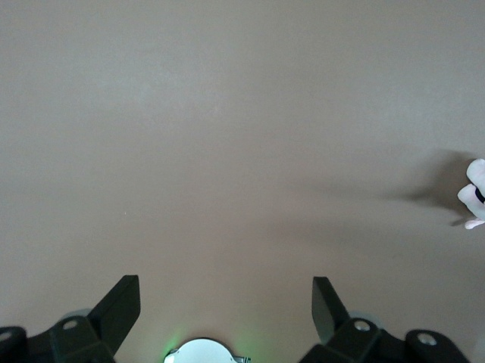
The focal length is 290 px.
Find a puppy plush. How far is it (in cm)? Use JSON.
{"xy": [474, 194], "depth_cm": 55.3}
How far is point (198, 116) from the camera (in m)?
0.57
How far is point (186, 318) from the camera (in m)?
0.65
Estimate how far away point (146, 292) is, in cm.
64.5
